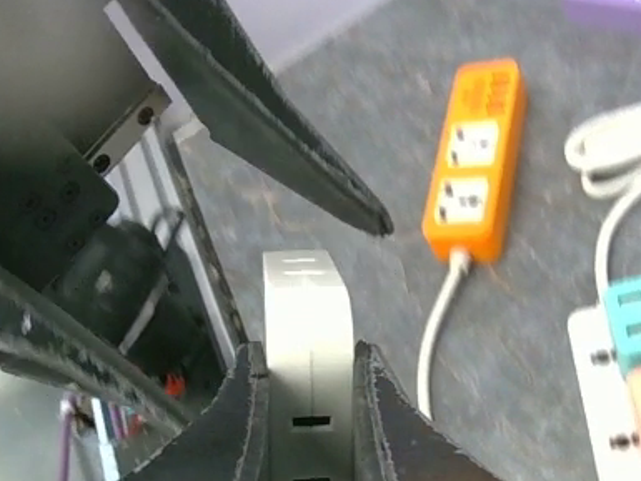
the point at (160, 478) observed depth = 3.1 inches.
greater camera distance (the point at (353, 2), the point at (200, 290)) = The point at (353, 2).
spatial distance the point at (190, 125) to the point at (523, 145) = 13.3 inches.
range to the point at (618, 130) = 19.1 inches.
farther of the point at (190, 125) and the point at (536, 330) = The point at (190, 125).
the point at (523, 145) distance from lens = 21.3 inches.
estimated 3D distance, the point at (200, 290) to the point at (618, 130) = 13.3 inches.
